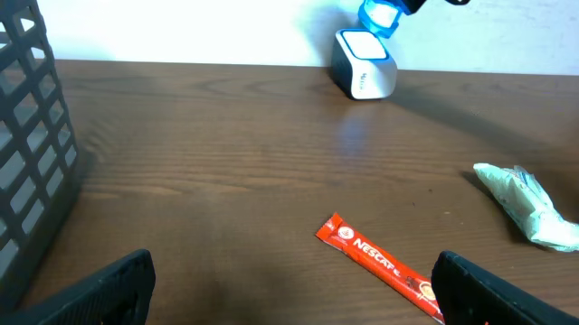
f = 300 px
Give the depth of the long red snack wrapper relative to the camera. 279 millimeters
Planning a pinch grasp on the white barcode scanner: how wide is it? 119 millimeters
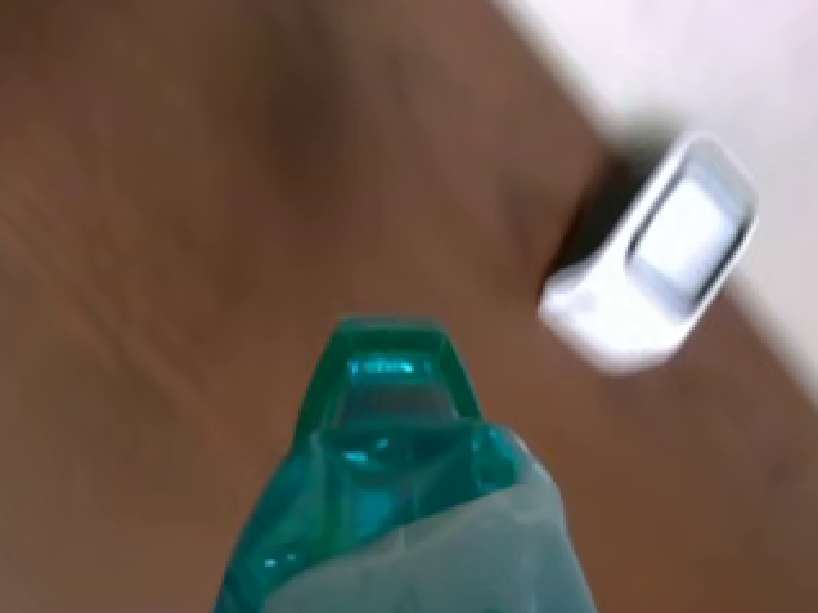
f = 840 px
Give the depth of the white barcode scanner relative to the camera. 512 millimeters
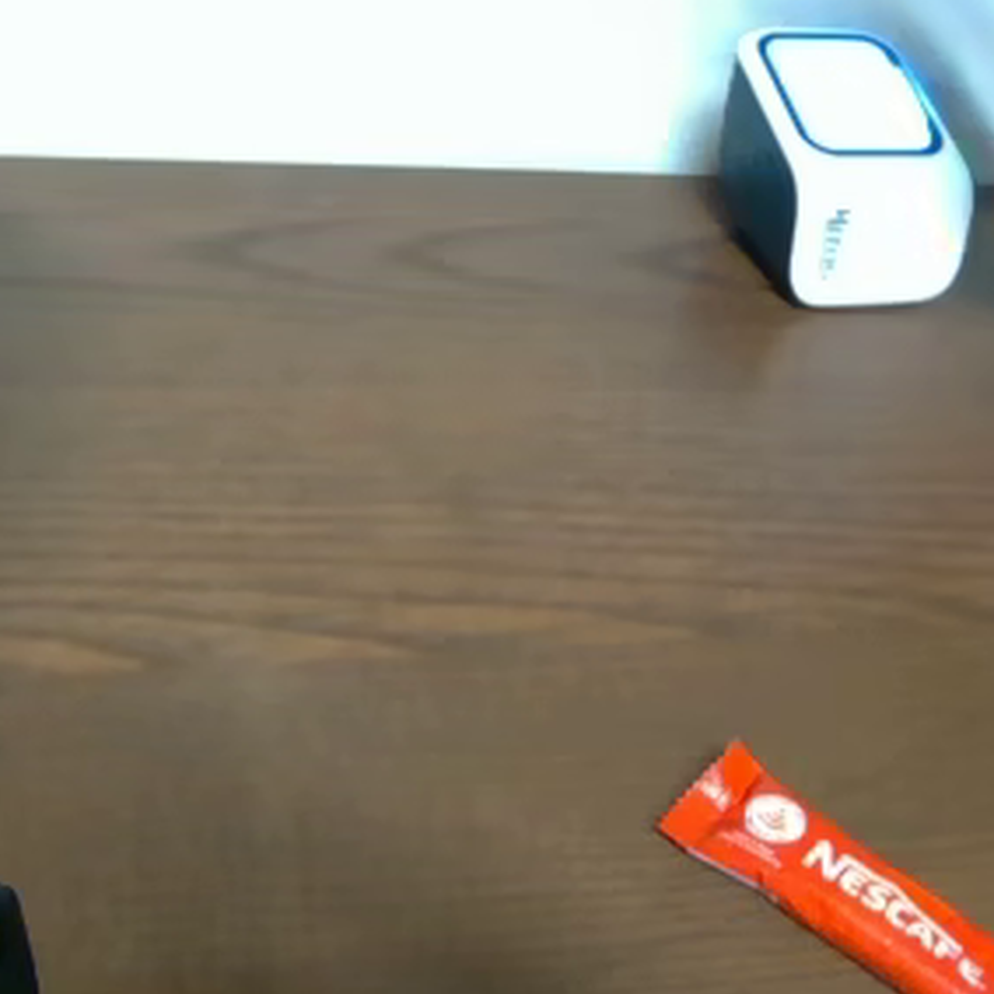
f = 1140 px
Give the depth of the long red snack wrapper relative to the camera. 280 millimeters
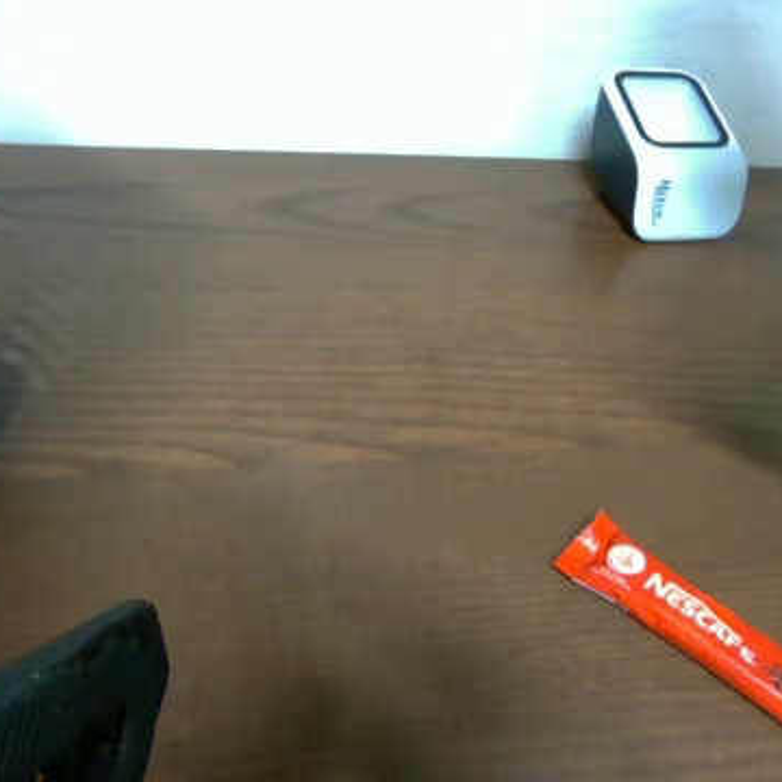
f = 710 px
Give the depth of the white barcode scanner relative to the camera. 482 millimeters
